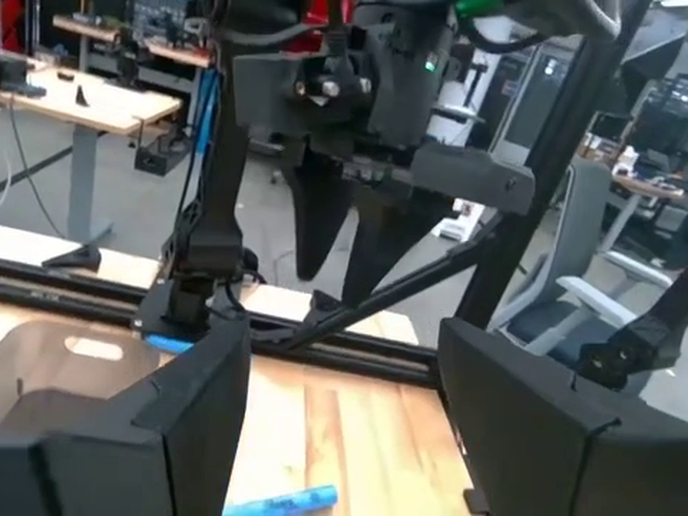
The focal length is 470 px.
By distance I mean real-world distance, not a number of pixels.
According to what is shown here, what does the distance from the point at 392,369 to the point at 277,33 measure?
44.7 cm

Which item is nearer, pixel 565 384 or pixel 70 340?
pixel 565 384

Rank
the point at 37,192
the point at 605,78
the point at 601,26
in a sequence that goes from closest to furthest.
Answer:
the point at 601,26 → the point at 605,78 → the point at 37,192

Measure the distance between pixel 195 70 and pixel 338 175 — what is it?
4.034 metres

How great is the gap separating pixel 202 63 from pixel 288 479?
3.919 metres

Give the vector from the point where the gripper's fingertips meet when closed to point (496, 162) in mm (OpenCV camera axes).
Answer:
(63, -60, 92)

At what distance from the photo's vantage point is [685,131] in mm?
4627

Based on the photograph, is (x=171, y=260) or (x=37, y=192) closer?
(x=171, y=260)

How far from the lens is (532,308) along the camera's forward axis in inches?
69.03

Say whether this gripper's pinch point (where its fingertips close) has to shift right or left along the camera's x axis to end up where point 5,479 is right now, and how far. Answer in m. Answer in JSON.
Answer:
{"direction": "left", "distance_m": 0.027}

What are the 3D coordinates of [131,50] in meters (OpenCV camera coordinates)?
(-0.969, -0.942, 2.033)

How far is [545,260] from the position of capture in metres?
1.682

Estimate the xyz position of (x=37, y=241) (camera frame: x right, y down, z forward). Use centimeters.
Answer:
(-47.3, -2.6, 67.7)

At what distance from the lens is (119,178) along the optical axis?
301.3 cm

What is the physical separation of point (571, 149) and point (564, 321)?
121.0 centimetres

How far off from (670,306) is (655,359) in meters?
0.073

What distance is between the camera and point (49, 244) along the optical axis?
0.679m

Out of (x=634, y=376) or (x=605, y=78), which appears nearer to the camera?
(x=605, y=78)

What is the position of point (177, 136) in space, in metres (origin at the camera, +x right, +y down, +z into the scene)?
(-0.803, -0.581, 2.170)

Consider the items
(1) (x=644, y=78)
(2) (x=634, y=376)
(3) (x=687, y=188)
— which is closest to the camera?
(2) (x=634, y=376)

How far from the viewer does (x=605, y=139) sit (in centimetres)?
480.4

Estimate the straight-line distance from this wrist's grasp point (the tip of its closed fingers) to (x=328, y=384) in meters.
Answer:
0.519

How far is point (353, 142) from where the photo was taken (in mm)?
246

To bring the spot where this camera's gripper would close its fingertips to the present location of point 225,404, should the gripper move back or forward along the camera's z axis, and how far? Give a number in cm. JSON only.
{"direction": "back", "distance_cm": 2.8}

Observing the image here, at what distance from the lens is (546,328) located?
165.6cm

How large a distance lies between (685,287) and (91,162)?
2116mm

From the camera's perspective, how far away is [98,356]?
1.488 feet
